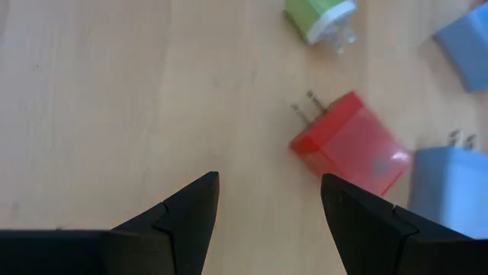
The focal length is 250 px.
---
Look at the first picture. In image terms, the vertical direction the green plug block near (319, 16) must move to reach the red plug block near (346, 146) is down.
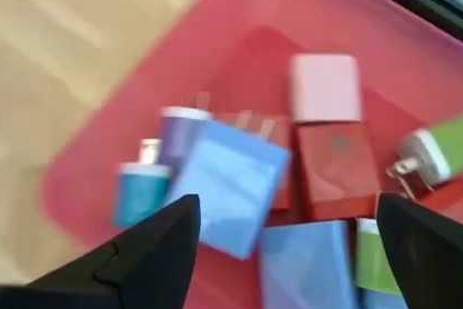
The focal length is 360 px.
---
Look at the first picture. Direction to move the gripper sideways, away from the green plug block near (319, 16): left.
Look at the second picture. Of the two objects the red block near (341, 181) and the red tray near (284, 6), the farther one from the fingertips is the red tray.
